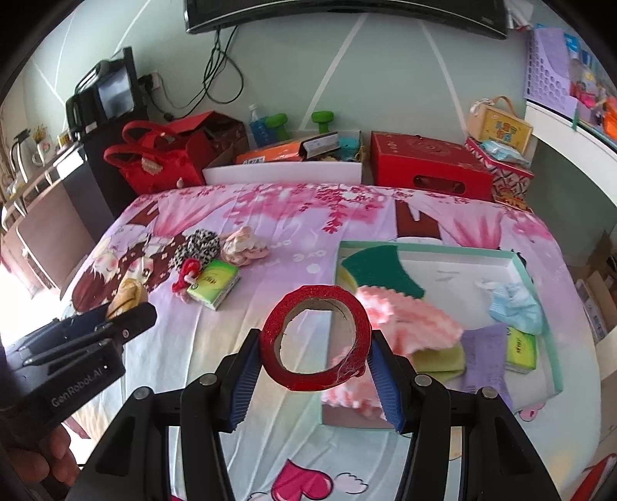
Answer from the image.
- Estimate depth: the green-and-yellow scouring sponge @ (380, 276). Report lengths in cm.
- 26.3 centimetres.
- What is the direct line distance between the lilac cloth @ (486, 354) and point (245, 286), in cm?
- 30.5 centimetres.
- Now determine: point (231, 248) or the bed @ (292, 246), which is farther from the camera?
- The bed @ (292, 246).
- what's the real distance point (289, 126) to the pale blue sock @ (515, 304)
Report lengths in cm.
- 80.3 centimetres.
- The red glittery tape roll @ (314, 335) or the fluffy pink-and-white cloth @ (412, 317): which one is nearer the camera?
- The fluffy pink-and-white cloth.
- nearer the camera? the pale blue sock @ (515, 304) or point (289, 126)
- The pale blue sock @ (515, 304).
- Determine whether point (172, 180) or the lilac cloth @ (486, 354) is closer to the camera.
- The lilac cloth @ (486, 354).
